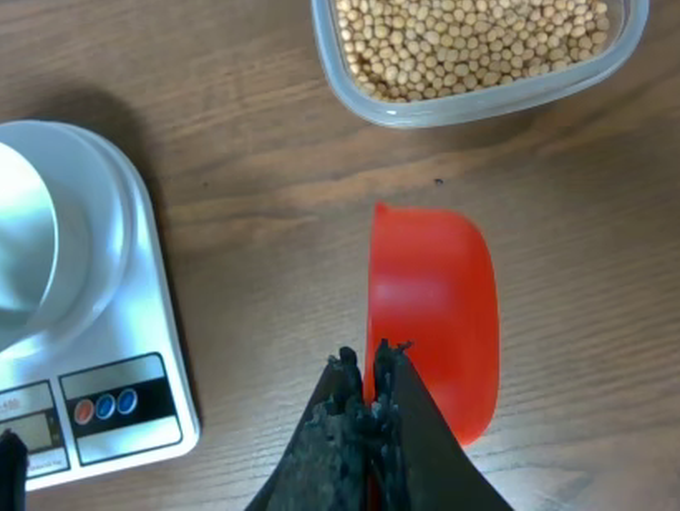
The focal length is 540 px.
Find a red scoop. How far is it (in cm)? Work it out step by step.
Pixel: (433, 301)
Edge pixels: (369, 322), (498, 327)
Span in the image = √((498 - 369)² + (327 - 322)²) = 129 px
Actual span ≈ 2.7 cm
Depth = focal length · actual span / span in the image = 540 · 2.7 / 129 = 11.3 cm
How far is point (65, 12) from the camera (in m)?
0.378
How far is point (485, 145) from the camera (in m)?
0.327
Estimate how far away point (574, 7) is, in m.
0.281
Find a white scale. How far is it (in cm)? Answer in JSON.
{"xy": [83, 387], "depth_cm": 31.8}
